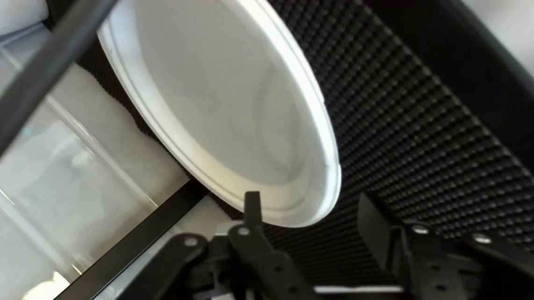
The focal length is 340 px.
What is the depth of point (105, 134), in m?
0.394
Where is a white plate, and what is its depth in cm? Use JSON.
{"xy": [208, 61], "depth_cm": 21.5}
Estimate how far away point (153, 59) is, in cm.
26.1
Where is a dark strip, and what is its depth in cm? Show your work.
Pixel: (79, 293)
Edges: (103, 255), (119, 273)
Size in the image = √((119 - 103)² + (273 - 255)²) = 24 px
Real size ≈ 2.4 cm
Distance = focal length · real size / size in the image = 340 · 2.4 / 24 = 34.0 cm
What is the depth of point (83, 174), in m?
0.376
